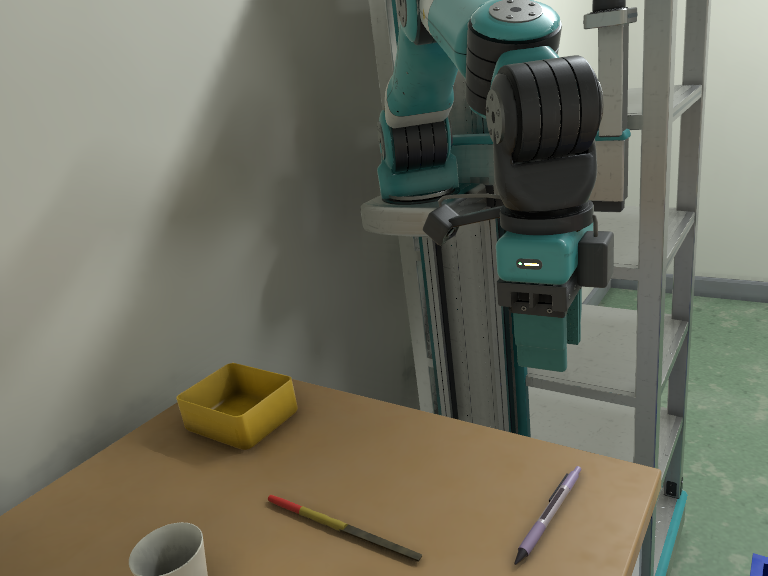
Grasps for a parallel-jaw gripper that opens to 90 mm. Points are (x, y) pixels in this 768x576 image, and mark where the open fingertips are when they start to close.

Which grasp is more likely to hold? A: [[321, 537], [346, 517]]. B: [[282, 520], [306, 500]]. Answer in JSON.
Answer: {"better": "A", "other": "off_balance"}

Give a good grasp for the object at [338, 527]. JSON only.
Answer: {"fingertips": [[330, 539], [348, 517]]}

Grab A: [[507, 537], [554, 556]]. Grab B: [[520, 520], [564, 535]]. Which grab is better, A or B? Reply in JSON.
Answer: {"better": "B", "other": "off_balance"}

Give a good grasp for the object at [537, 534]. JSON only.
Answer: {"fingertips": [[534, 509], [566, 521]]}

